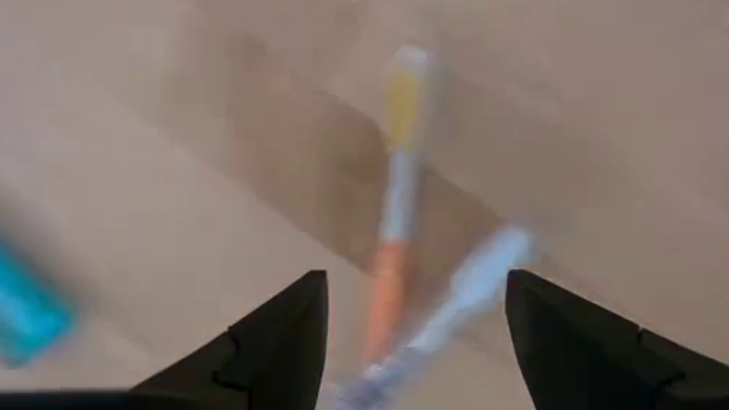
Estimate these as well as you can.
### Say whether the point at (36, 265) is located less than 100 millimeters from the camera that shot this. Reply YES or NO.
NO

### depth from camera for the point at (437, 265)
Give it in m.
0.165

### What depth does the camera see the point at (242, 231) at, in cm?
17.5

